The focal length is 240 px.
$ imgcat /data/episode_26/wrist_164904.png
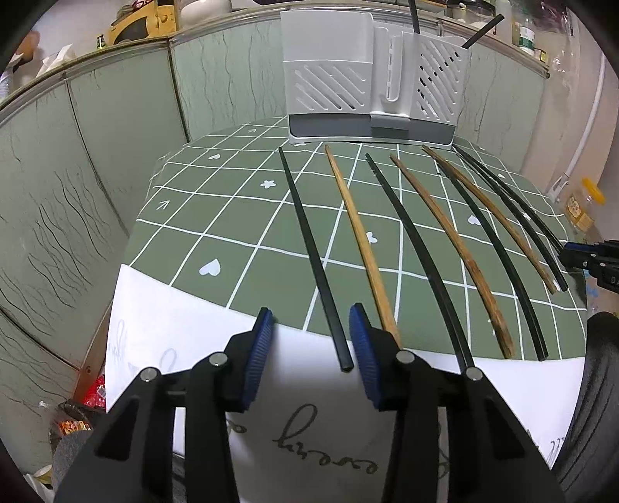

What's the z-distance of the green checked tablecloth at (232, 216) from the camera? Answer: In camera coordinates, the green checked tablecloth at (232, 216) has a depth of 0.187 m.
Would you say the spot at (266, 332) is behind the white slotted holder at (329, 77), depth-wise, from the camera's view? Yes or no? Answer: no
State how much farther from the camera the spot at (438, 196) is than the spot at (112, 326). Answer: Relative to the camera, the spot at (438, 196) is deeper than the spot at (112, 326) by 0.078 m.
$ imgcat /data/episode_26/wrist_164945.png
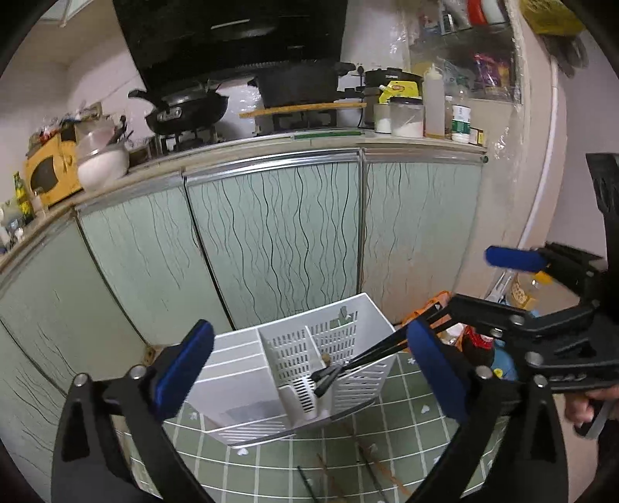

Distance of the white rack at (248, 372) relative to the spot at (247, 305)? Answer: The straight-line distance between the spot at (247, 305) and the white rack at (248, 372) is 0.592 m.
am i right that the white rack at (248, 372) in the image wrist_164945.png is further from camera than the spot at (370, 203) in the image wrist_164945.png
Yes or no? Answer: no
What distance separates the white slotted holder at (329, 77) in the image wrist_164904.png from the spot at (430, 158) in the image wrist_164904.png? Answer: In the real scene, the white slotted holder at (329, 77) in the image wrist_164904.png and the spot at (430, 158) in the image wrist_164904.png are separated by 0.161 m, point to point.
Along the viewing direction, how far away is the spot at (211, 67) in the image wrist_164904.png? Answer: The spot at (211, 67) in the image wrist_164904.png is at a depth of 0.568 m.
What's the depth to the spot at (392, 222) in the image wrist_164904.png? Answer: Seen from the camera, the spot at (392, 222) in the image wrist_164904.png lies at a depth of 0.176 m.
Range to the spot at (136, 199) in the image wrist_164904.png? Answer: The distance from the camera to the spot at (136, 199) in the image wrist_164904.png is 0.614 m.
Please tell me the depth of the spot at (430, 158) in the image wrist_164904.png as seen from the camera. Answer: The range from the camera to the spot at (430, 158) in the image wrist_164904.png is 0.259 m.
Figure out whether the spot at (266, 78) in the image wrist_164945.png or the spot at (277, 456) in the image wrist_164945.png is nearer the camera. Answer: The spot at (277, 456) in the image wrist_164945.png and the spot at (266, 78) in the image wrist_164945.png differ in depth, and the closer of them is the spot at (277, 456) in the image wrist_164945.png.
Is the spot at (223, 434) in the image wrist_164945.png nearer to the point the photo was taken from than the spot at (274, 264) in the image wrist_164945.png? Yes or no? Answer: yes
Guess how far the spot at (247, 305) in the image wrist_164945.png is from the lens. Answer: The range from the camera to the spot at (247, 305) in the image wrist_164945.png is 0.769 m.
